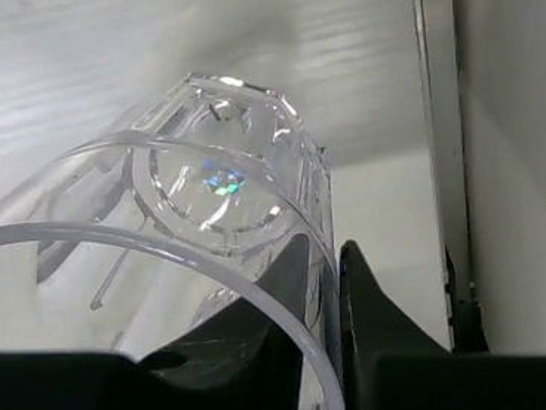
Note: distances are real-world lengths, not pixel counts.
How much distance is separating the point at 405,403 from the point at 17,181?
221mm

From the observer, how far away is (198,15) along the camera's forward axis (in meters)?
0.19

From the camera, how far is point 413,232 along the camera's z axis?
0.25 m

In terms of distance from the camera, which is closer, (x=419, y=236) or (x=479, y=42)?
(x=479, y=42)

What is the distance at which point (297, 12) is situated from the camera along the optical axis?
0.19 metres

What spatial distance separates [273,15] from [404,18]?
44 millimetres

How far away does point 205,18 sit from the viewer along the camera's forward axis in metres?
0.19

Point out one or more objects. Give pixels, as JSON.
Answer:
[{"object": "clear cup", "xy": [208, 189]}]

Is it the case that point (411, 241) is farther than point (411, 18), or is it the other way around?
point (411, 241)

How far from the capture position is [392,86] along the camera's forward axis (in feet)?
0.67

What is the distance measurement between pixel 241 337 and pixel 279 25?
130 millimetres

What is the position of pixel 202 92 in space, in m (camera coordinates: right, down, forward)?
(-0.024, -0.039, 0.205)

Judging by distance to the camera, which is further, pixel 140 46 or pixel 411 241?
pixel 411 241

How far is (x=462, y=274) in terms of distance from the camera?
34.6cm

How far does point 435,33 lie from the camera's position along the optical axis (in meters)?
0.19

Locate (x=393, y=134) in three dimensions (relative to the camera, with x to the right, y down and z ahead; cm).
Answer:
(4.6, -2.7, 21.8)

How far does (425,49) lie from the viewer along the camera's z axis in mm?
197

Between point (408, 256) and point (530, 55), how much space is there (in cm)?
11.1
